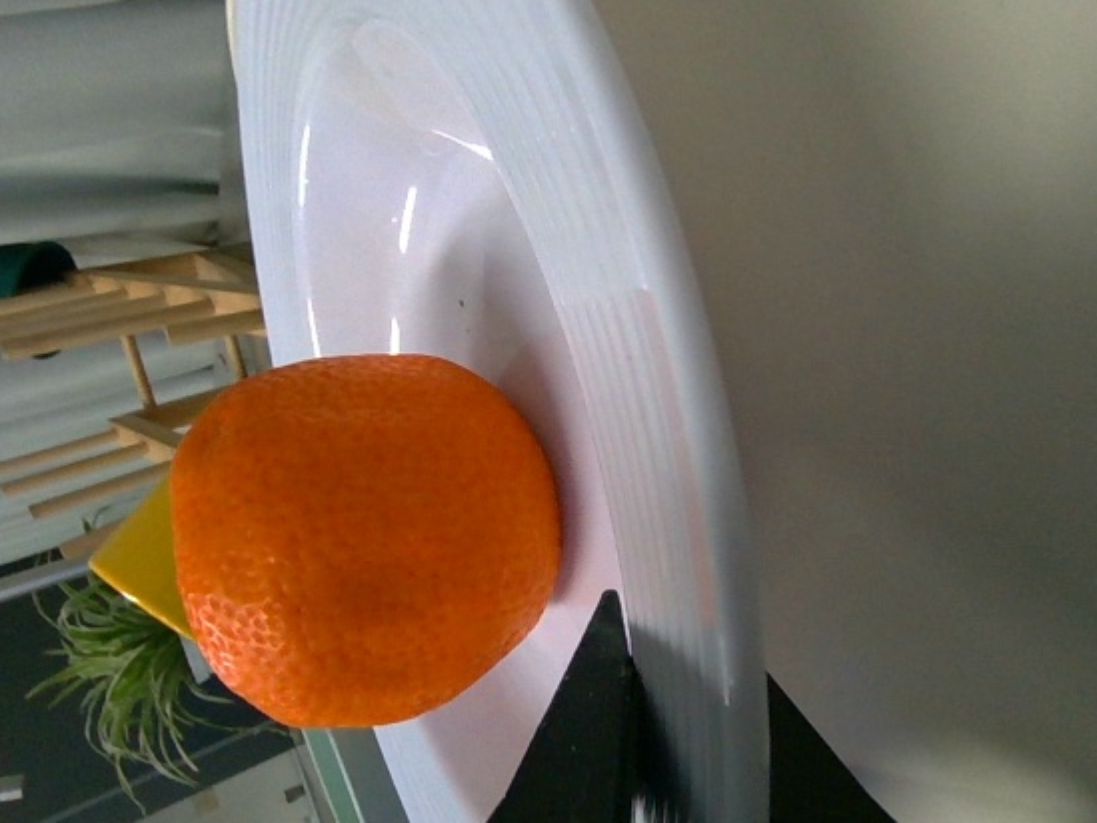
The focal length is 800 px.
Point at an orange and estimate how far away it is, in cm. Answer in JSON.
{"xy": [364, 506], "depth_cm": 12.7}
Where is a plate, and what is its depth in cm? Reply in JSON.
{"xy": [458, 200], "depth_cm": 15.3}
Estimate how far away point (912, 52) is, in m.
0.072
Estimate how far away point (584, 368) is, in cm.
7.9
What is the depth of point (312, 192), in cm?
18.9
